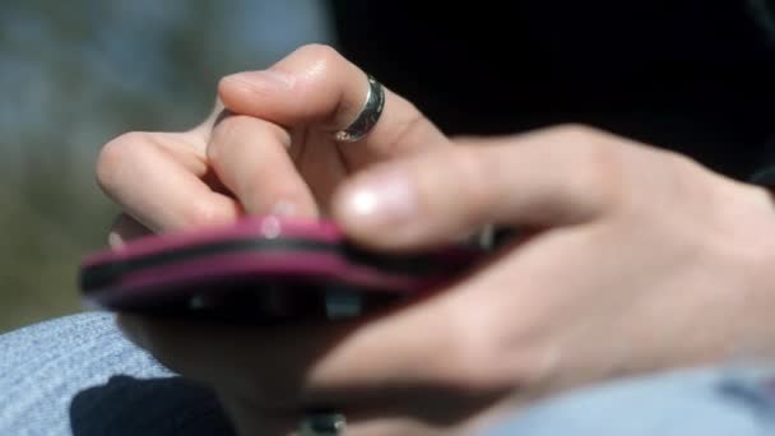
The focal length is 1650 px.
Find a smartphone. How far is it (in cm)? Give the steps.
Pixel: (263, 273)
Endpoints: (79, 277), (481, 254)
Span in pixels = sqrt((481 - 79)^2 + (277 - 254)^2) = 403 px
Real span: about 8.3 cm
Depth = focal length * real span / span in pixels = 1650 * 8.3 / 403 = 34.0 cm
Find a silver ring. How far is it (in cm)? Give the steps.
Pixel: (365, 114)
Endpoints: (348, 142), (381, 84)
Span in pixels = sqrt((381 - 348)^2 + (142 - 84)^2) = 67 px
Real span: about 2.1 cm
Depth = focal length * real span / span in pixels = 1650 * 2.1 / 67 = 51.7 cm
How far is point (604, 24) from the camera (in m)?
0.485
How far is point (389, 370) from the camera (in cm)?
35.6
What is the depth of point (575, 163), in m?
0.355
